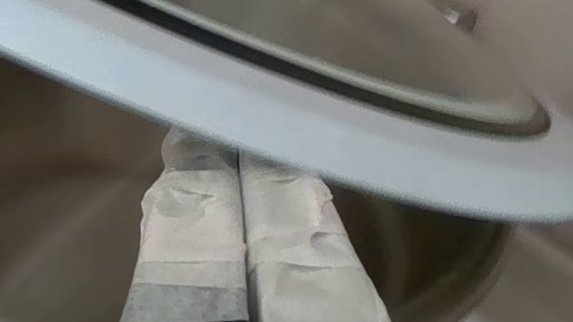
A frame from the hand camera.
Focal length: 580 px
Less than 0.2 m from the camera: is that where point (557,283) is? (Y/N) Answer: N.
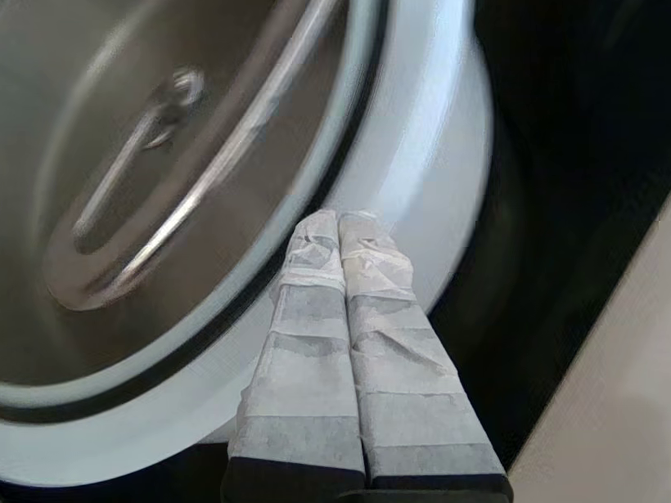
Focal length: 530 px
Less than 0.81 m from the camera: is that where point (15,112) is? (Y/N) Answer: Y.
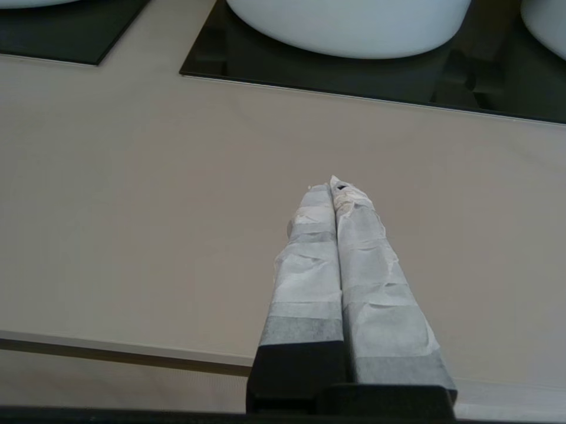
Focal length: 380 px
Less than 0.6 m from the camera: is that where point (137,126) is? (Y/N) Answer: Y.
